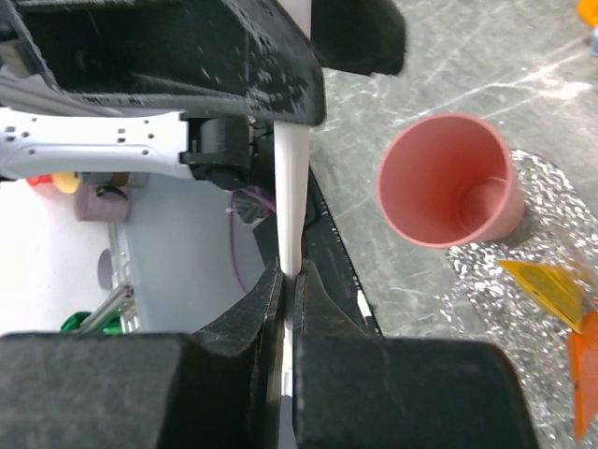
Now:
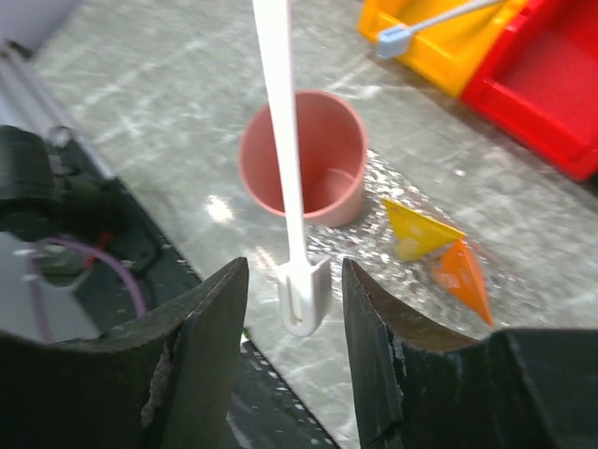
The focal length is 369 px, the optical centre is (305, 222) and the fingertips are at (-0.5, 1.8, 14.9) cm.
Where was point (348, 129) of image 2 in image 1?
[496, 150]
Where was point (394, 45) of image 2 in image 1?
out of view
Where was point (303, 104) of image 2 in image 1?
[444, 127]
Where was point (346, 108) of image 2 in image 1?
[491, 132]
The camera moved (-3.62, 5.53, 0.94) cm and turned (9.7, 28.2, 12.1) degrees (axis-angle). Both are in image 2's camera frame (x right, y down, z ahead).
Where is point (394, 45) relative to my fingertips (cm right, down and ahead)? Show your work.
In image 1: out of view, so can't triangulate
Depth ≈ 31.9 cm
Right of the camera ≈ 7.8 cm
Down from the camera ≈ -15.5 cm
From the fingertips = (right, down, depth) - fingertips = (7.8, -15.5, 31.9) - (-0.5, 1.8, 14.9) = (8.3, -17.3, 17.0) cm
Between the fingers? no
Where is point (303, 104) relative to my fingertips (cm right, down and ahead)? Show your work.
In image 1: (444, 127)
Lens distortion: small
Without the rotation = (444, 127) rotated by (-9.7, -28.2, -12.1) degrees = (241, 189)
Shift in y = 189 - 104 = 85 px
Pixels from centre = 189 - 222 = -33 px
Depth = (focal length · move down - pixels from centre · move ahead) / shift = (369 · 5.53 - (-33) · 0.94) / 85 = (2040.57 - (-31.02)) / 85 = 2071.59 / 85 = 24.4 cm
Right of the camera = (x - centre x) · depth / focal length = (303 - 305) · 24.4 / 369 = -0.1 cm
Down from the camera = (y - centre y) · depth / focal length = (104 - 222) · 24.4 / 369 = -7.8 cm
From the fingertips = (right, down, depth) - fingertips = (-0.1, -7.8, 24.4) - (-0.5, 1.8, 14.9) = (0.4, -9.6, 9.5) cm
Between the fingers? no
